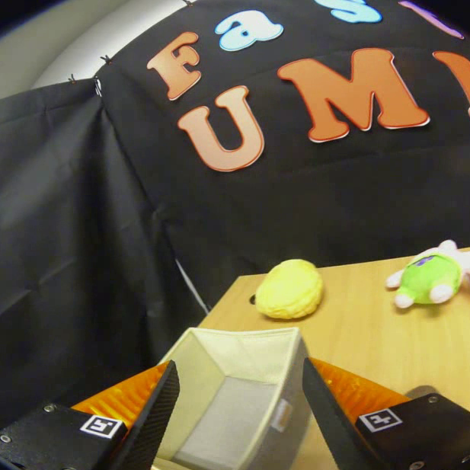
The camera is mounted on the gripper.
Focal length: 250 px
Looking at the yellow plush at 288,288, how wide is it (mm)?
143 mm.
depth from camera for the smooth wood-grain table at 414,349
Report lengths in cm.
33.0 cm.
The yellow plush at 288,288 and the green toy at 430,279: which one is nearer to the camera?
The green toy.
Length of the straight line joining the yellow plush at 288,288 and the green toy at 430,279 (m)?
0.296 m.
